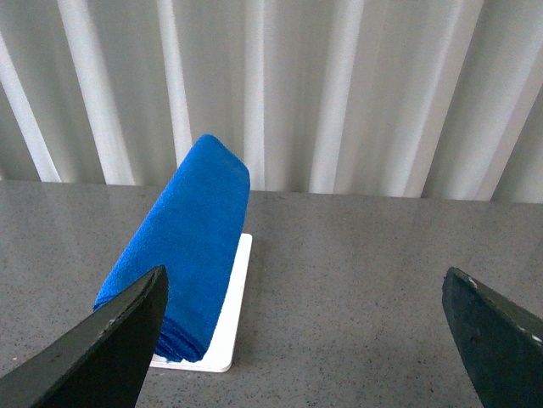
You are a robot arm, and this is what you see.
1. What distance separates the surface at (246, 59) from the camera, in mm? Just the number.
578
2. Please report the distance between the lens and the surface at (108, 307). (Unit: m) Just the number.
0.079
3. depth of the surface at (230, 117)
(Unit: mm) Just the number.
659
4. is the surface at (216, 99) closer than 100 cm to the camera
Yes
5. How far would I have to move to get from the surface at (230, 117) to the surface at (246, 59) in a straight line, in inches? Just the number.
4.7
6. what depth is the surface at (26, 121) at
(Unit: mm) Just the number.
638
